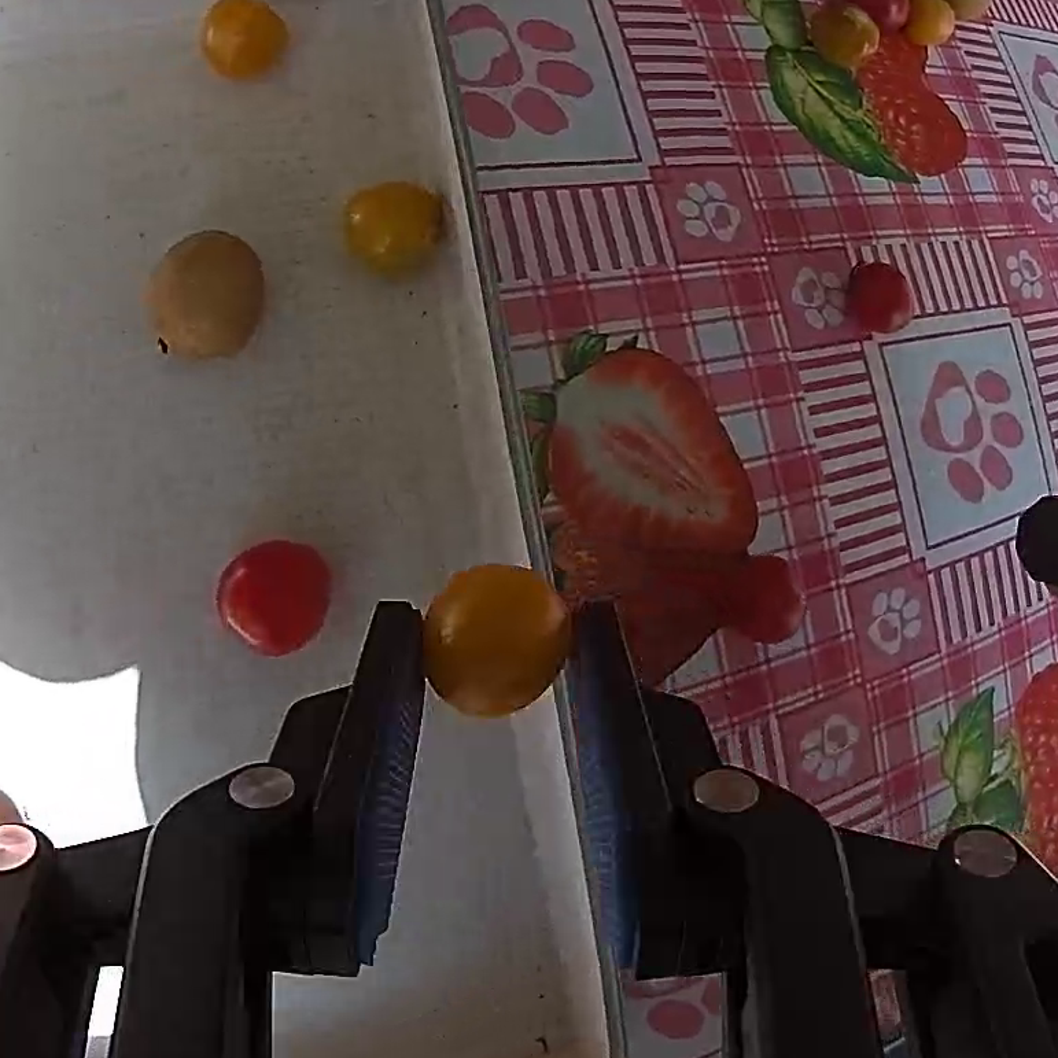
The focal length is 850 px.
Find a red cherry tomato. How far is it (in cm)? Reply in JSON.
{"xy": [271, 597], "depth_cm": 15.8}
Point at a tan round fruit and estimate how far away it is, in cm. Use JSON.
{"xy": [202, 294], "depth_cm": 16.3}
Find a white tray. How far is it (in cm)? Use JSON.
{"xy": [11, 114], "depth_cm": 18.0}
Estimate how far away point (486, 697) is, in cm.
11.5
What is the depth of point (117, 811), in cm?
15.6
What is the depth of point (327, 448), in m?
0.185
